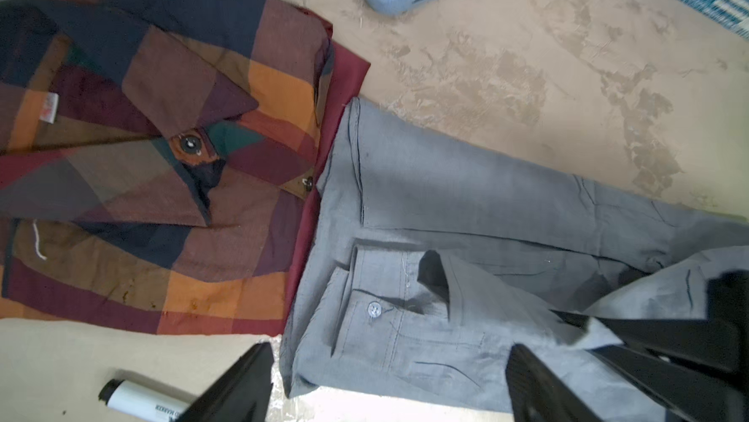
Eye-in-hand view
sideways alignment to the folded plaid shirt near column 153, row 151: 16.1 centimetres left
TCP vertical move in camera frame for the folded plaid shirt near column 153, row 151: Up
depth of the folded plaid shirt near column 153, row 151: 19.7 centimetres
